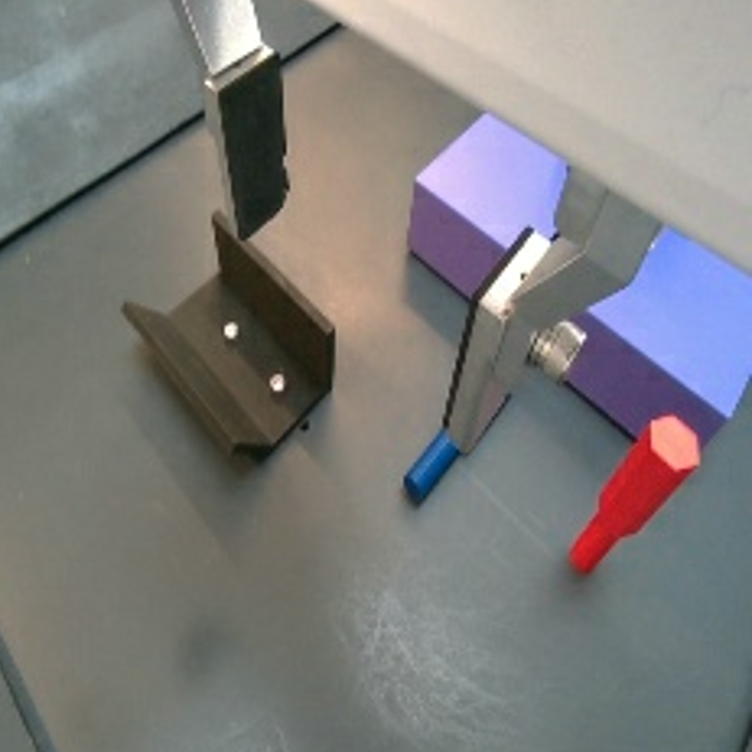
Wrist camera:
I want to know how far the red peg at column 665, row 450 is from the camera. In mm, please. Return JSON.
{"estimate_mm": 222}
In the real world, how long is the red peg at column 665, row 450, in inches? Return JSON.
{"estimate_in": 3.8}
